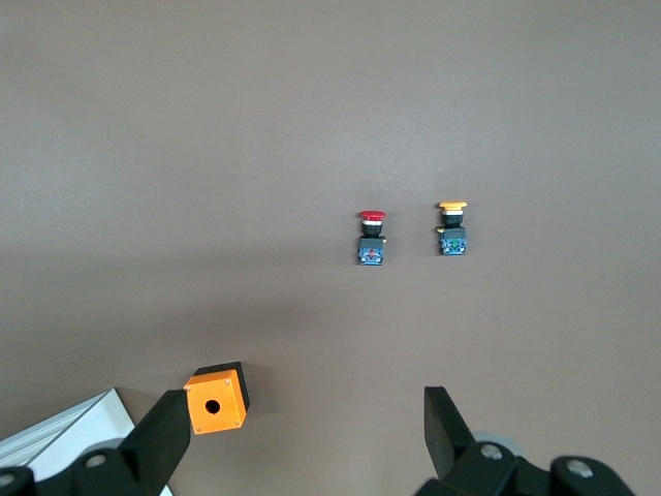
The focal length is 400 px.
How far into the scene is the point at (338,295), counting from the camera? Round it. 62 centimetres
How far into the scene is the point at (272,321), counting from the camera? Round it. 62 centimetres
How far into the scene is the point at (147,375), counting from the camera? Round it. 63 centimetres
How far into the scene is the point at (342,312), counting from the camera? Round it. 62 centimetres
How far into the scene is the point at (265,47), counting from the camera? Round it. 57 centimetres
